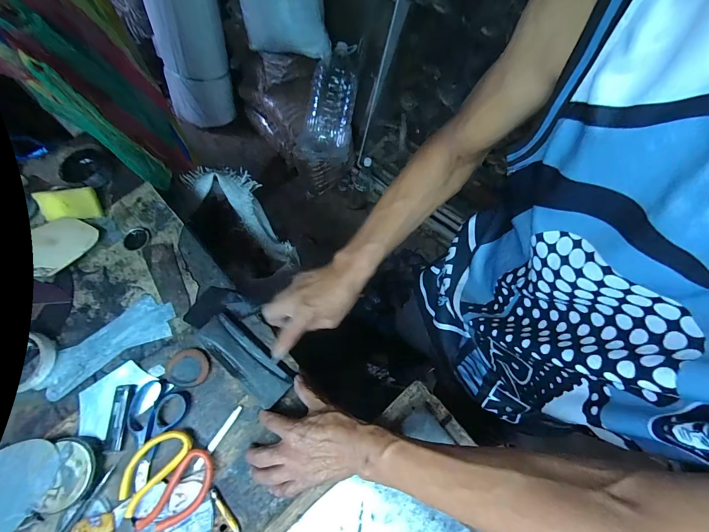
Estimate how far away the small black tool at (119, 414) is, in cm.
41.9
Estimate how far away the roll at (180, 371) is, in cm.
44.7
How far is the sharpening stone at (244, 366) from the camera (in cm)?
45.2
